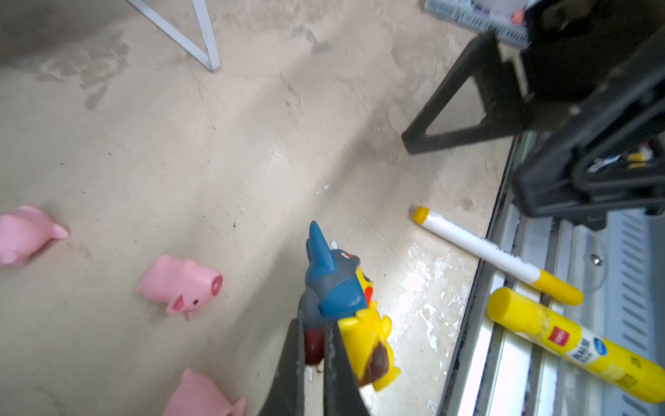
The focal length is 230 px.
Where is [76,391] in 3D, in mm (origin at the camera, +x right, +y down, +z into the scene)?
(-142, 105, 137)

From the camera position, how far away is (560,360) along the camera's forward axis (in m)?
0.17

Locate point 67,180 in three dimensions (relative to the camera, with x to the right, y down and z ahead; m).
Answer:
(-0.203, -0.015, 0.188)

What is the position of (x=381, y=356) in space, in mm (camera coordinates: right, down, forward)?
(26, 62, 99)

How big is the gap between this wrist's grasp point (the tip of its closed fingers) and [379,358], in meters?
0.03

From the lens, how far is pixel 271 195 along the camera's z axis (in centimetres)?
20.2

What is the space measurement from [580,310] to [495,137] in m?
0.16

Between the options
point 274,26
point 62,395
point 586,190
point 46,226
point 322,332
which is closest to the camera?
point 586,190

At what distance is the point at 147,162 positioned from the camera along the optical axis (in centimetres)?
20.2

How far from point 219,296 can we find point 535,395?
0.23 meters

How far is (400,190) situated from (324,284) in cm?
13.9

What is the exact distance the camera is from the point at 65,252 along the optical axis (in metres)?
0.17

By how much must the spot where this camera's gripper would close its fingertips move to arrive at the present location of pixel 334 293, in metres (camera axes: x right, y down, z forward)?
(0.007, -0.011, 0.013)

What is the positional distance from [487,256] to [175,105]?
31.1 centimetres

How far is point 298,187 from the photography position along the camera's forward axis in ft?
0.68

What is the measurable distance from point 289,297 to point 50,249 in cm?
17.3

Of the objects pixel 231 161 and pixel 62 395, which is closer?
pixel 62 395

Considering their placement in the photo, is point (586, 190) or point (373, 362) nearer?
point (586, 190)

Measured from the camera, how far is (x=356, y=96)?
10.38 inches

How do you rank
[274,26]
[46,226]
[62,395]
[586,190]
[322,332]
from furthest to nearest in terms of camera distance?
[274,26] > [46,226] > [62,395] > [322,332] > [586,190]

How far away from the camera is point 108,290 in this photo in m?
0.16

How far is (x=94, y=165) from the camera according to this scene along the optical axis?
7.71 inches

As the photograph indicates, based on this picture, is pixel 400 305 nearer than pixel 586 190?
No

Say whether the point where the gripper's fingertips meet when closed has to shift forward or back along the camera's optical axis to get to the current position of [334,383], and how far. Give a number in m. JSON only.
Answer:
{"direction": "back", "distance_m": 0.030}

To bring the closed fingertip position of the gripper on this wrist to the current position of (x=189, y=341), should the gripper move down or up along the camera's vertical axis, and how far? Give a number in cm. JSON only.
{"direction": "down", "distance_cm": 3.5}

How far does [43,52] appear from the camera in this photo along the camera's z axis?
241mm

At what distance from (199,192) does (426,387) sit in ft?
0.71
